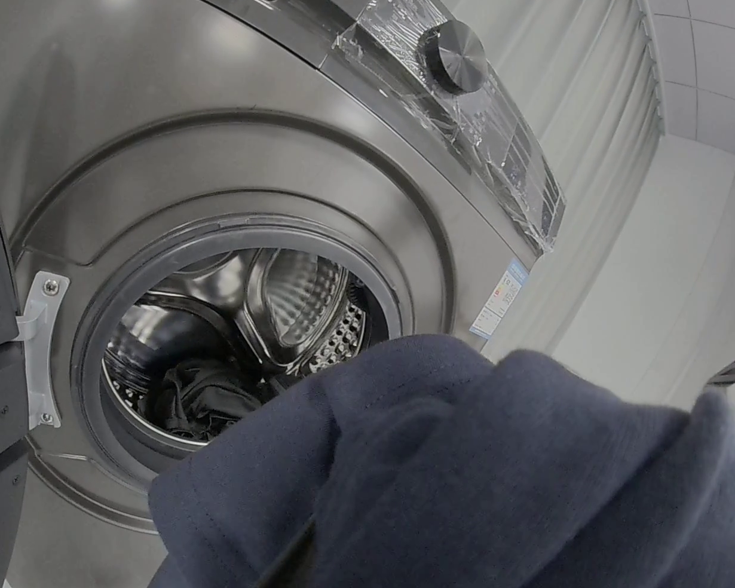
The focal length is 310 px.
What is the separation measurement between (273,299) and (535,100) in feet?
3.870

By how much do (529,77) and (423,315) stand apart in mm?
1135

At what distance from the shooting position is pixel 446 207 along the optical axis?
0.916 ft

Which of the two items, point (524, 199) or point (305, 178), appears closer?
point (305, 178)

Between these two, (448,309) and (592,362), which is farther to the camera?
(592,362)

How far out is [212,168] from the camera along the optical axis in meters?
0.181

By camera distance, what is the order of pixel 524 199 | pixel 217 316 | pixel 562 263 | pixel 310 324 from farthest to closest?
1. pixel 562 263
2. pixel 310 324
3. pixel 217 316
4. pixel 524 199

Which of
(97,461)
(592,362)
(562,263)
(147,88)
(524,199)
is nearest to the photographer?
(147,88)

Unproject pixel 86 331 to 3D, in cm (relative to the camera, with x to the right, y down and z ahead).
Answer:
(-19.2, 1.9, 16.6)

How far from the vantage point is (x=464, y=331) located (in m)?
0.380

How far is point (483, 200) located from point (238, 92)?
23.5cm

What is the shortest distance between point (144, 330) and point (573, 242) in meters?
2.051

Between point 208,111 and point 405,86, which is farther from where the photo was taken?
point 405,86

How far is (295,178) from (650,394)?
271.8 centimetres

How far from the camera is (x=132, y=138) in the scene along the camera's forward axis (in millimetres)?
145

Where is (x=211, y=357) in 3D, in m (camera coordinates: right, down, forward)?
(-0.293, 0.111, 0.532)

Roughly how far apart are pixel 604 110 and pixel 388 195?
1805 millimetres

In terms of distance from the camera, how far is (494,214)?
1.038 ft

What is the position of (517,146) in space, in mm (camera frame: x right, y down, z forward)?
(153, -158, 291)

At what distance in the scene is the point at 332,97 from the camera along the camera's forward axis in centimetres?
19.0

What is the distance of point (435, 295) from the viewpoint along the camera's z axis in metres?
0.336

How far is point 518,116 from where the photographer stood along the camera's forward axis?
0.931ft

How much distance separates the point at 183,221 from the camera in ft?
0.605
